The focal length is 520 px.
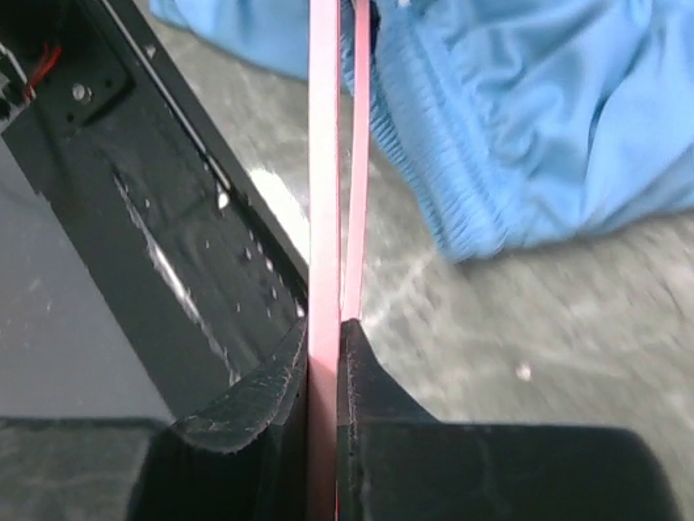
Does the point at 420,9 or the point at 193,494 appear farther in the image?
the point at 420,9

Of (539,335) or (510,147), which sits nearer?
(510,147)

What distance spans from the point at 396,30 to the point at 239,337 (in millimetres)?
211

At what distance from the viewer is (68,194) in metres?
0.384

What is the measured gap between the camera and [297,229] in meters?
0.342

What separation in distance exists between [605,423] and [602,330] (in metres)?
0.052

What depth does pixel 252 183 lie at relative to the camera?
35.4cm

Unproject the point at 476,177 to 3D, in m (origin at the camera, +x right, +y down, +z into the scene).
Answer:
(0.069, -0.044, 0.276)

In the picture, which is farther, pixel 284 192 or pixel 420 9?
pixel 284 192

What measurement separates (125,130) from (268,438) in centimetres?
37.1

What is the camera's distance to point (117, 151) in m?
0.379

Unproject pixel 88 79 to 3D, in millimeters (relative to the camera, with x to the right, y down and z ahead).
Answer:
(-195, -136, 386)

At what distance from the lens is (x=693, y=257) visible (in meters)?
0.283

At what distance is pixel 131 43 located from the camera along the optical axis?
1.279 ft

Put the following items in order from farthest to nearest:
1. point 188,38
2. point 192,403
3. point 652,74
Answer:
1. point 188,38
2. point 192,403
3. point 652,74

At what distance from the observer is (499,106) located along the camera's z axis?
0.925 feet

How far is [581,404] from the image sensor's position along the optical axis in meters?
0.289

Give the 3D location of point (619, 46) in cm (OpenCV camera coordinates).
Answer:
(13.7, -10.7, 25.7)

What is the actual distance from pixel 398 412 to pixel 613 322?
0.833 feet

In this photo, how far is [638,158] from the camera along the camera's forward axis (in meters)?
0.247

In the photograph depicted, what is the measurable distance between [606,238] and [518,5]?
0.450 ft

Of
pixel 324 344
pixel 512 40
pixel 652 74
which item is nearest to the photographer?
pixel 324 344
